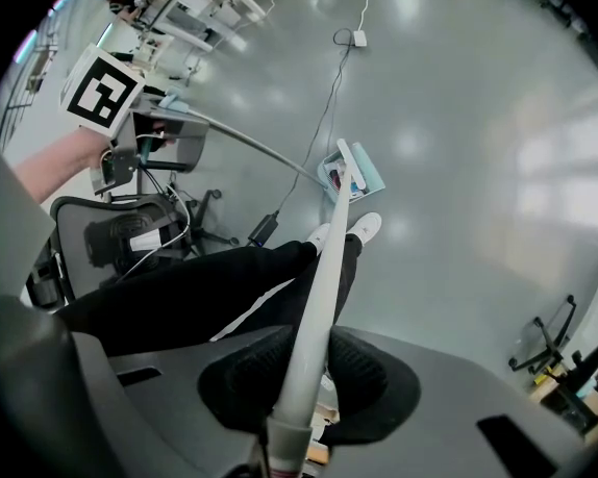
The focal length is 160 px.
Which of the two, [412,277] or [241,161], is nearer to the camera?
[412,277]

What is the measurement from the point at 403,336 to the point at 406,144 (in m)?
1.061

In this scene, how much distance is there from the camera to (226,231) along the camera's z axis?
121.2 cm

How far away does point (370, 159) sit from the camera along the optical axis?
2.203 feet

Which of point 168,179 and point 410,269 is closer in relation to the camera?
point 410,269

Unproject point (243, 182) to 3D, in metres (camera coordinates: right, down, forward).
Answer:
(-0.392, -0.396, 1.054)

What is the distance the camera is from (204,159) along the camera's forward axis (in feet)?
3.994

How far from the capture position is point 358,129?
666mm

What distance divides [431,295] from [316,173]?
901mm

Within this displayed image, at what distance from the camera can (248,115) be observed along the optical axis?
0.937 metres

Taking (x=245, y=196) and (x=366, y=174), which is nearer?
(x=366, y=174)

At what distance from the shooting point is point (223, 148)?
43.16 inches

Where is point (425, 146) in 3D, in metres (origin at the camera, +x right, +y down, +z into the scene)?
(0.578, -0.444, 0.549)

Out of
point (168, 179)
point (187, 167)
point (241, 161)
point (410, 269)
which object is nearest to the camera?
point (410, 269)

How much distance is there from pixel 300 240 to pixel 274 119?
778mm

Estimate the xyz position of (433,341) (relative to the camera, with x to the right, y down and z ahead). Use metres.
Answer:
(0.818, 0.617, 0.652)

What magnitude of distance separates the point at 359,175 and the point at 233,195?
0.891m

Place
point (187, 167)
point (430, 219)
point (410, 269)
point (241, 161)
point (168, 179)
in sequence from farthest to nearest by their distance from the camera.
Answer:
point (168, 179) > point (187, 167) > point (241, 161) > point (410, 269) > point (430, 219)

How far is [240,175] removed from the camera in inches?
41.67

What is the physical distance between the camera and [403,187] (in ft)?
2.076

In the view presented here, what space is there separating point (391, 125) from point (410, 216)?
17.75 inches

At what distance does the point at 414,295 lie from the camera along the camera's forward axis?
0.683m

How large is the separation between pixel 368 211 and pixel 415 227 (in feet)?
0.790
